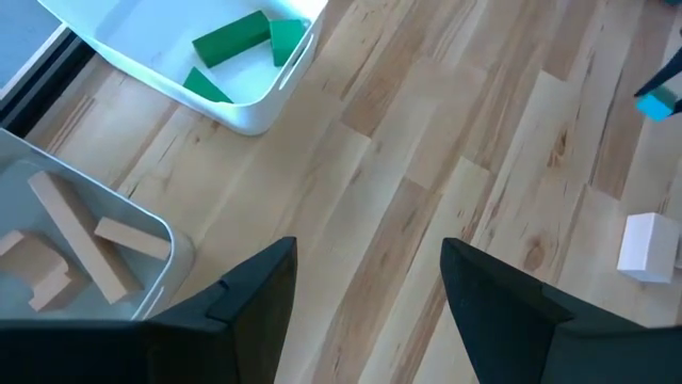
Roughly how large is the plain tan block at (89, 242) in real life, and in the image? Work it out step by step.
Real size ≈ 12.1 cm
Opposite edges: (40, 172), (126, 295)
Size in pixels = sqrt((126 - 40)^2 + (295 - 172)^2) = 150 px
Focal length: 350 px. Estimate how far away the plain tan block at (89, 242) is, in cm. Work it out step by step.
Distance from the camera = focal length * real size / size in pixels = 350 * 12.1 / 150 = 28.2 cm
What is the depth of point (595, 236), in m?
0.350
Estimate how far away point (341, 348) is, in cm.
30.1
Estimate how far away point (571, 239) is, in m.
0.346
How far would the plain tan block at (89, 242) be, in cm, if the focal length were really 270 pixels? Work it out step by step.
Distance from the camera = focal length * real size / size in pixels = 270 * 12.1 / 150 = 21.8 cm
